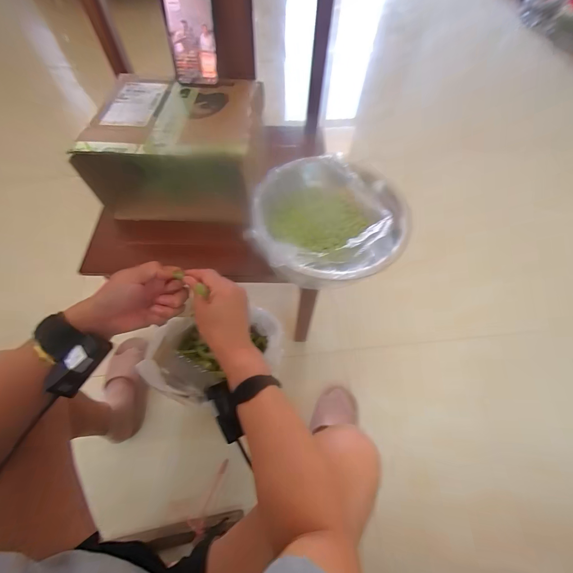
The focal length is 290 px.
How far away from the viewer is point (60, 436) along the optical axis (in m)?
0.478

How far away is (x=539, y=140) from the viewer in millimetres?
1255

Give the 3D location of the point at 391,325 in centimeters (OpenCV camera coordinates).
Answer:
(32.8, 12.1, 91.1)

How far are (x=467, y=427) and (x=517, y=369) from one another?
10.22 inches

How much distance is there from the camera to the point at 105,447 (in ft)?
2.454

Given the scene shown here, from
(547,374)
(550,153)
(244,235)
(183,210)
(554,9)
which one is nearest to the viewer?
(244,235)

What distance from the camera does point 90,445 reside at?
73.2 cm

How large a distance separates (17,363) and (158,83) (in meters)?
0.501

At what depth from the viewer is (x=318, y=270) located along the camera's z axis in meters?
0.424

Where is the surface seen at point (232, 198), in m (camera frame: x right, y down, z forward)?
(-0.089, -0.146, 0.487)

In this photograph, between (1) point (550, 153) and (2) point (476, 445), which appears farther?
(1) point (550, 153)

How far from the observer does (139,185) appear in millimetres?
473

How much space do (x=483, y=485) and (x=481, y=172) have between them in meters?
1.170

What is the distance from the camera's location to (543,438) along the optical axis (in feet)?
2.238

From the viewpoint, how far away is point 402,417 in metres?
0.758

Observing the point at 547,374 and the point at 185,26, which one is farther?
the point at 547,374

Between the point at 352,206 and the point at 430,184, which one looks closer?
the point at 352,206

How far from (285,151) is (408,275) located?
562 mm

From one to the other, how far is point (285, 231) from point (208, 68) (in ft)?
1.055

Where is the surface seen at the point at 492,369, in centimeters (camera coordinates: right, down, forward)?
(59.9, 24.1, 85.0)

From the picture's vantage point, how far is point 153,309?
37.4 cm

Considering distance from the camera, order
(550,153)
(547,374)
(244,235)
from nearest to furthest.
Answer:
(244,235) → (547,374) → (550,153)

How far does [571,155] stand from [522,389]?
1028 millimetres
